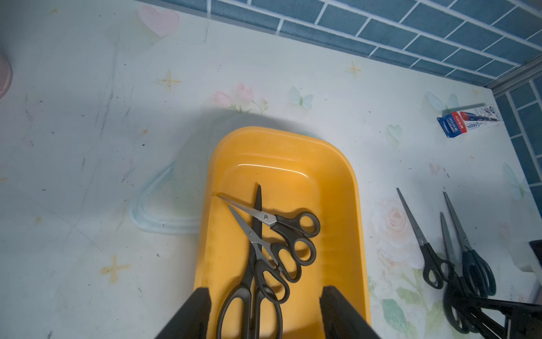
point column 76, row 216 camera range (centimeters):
19
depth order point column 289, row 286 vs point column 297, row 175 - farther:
point column 297, row 175
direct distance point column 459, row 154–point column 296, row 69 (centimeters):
38
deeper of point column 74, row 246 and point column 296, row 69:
point column 296, row 69
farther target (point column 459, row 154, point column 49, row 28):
point column 459, row 154
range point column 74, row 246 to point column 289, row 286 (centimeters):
22
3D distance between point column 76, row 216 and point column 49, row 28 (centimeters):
22
